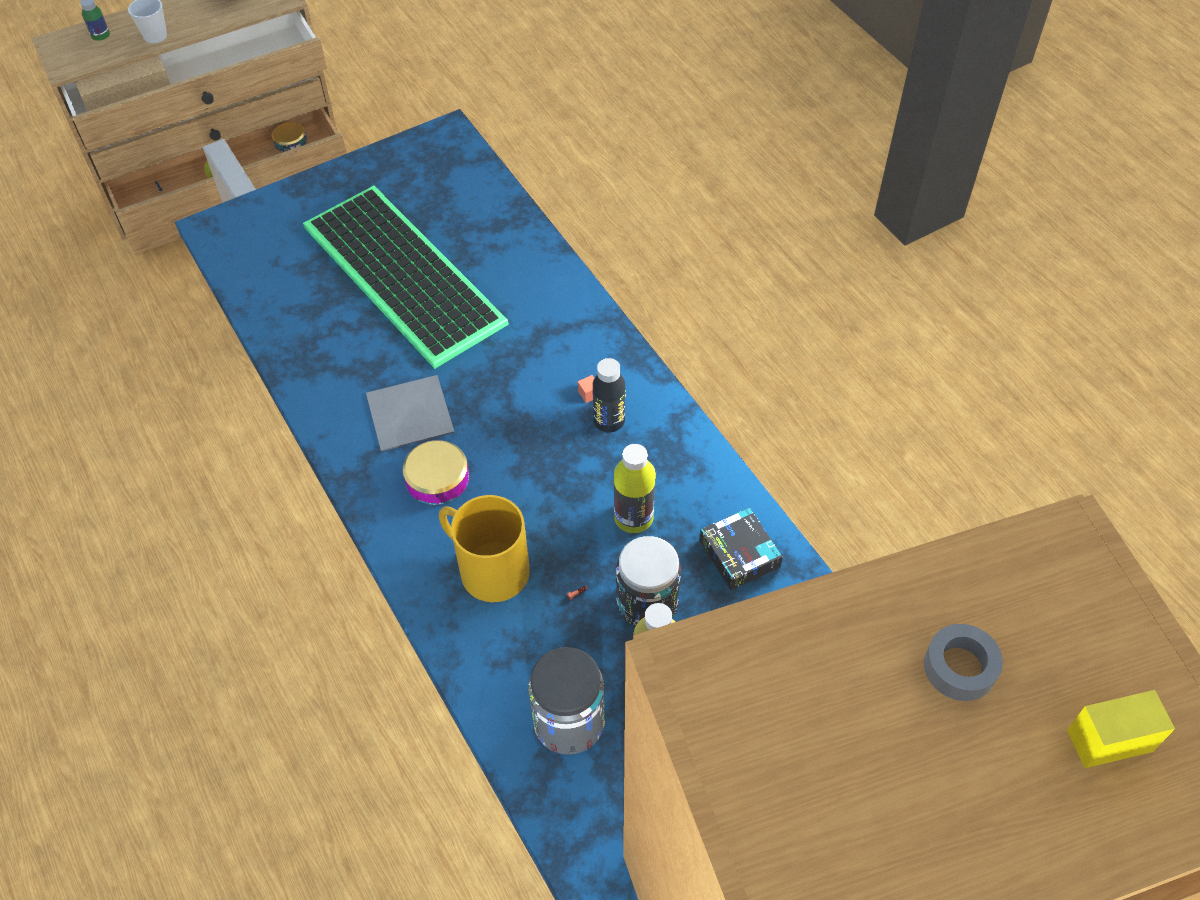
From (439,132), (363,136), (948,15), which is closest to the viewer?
(439,132)

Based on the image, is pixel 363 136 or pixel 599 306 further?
pixel 363 136

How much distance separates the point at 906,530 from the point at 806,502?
22.2cm

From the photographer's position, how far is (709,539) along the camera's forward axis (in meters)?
1.594

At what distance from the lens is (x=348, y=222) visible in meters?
1.934

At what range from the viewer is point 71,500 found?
2791mm

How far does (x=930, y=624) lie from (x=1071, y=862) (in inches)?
7.57

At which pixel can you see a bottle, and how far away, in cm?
(608, 396), 165.7 cm

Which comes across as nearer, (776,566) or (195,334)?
(776,566)

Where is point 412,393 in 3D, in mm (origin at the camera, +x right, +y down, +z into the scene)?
(-263, -79, 1762)

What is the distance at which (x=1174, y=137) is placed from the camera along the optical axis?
11.189 ft

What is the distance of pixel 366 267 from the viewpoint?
6.169 ft

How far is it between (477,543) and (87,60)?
1913 millimetres

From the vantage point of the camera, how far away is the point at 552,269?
189.6 centimetres

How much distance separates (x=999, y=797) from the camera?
2.888 ft

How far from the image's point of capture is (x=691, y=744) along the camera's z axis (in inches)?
35.63

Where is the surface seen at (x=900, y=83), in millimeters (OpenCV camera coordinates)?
(848, -1034, 3549)

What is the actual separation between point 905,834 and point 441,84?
3073 mm
